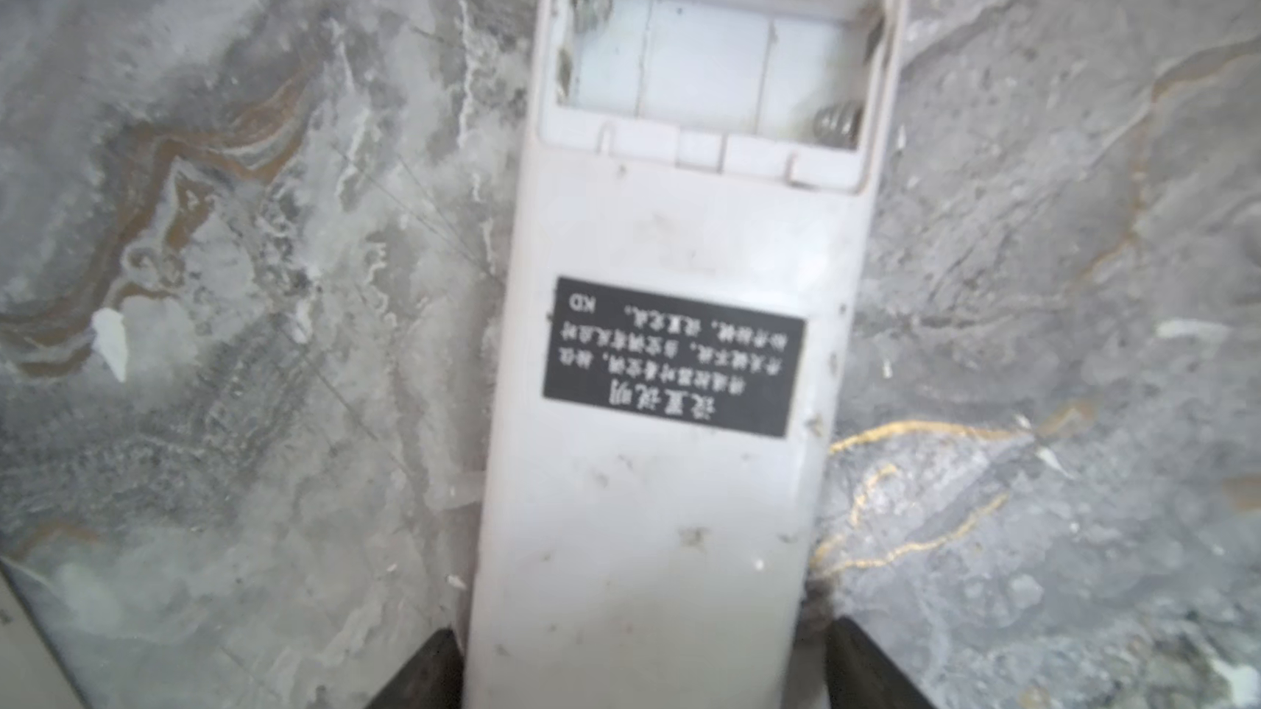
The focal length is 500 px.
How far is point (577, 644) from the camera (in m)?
0.080
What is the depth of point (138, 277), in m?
0.094
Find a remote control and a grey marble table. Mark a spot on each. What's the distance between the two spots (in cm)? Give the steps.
Remote control: pixel (661, 465), depth: about 7.8 cm
Grey marble table: pixel (179, 220), depth: about 9.3 cm
Offset across the image: about 9.8 cm
Depth offset = 9.3 - 7.8 = 1.5 cm
Straight-line distance = sqrt(offset across the image^2 + depth offset^2) = sqrt(9.8^2 + 1.5^2) = 9.9 cm
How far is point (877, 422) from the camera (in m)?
0.092
